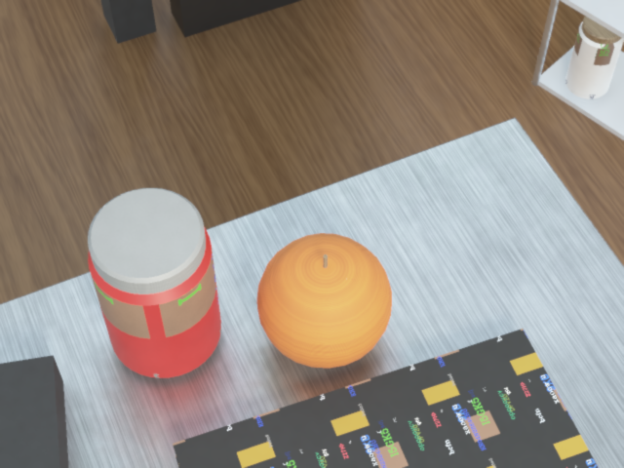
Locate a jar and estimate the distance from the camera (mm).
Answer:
(155, 282), 593 mm

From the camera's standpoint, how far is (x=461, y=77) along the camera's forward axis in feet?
6.632

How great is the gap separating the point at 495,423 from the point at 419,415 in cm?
4.3

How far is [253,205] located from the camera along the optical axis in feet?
6.101

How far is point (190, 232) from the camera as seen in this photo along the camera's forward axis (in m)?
0.608

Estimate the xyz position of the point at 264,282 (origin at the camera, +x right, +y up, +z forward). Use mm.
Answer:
(-27, -28, 653)

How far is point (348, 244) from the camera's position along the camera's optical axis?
654mm

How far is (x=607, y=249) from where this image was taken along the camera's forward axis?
28.88 inches

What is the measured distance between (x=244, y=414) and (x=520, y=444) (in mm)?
160

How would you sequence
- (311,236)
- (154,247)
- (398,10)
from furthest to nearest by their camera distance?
(398,10), (311,236), (154,247)

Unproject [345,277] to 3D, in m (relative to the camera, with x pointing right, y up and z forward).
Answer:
(0.019, -0.024, 0.636)

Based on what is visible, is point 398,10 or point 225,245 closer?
point 225,245

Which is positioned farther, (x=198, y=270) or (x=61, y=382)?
(x=61, y=382)

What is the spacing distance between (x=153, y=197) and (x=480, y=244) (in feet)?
0.750

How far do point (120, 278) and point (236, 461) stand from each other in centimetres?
12.5

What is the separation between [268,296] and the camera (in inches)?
25.41

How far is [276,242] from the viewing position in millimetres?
737

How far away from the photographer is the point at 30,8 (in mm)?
2121
